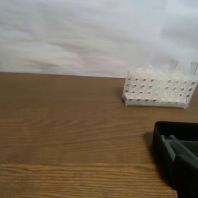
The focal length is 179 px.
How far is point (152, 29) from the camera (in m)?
0.57
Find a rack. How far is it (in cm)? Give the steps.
Location: (160, 88)
Endpoints: (124, 85), (196, 85)
Apparent size = 196 − 124 = 72 px
True size ≈ 18.7 cm
Depth = focal length × true size / apparent size = 179 × 18.7 / 72 = 46.5 cm
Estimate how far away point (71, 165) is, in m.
0.31
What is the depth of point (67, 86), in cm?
56.1
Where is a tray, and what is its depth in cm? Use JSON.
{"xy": [197, 127], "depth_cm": 36.3}
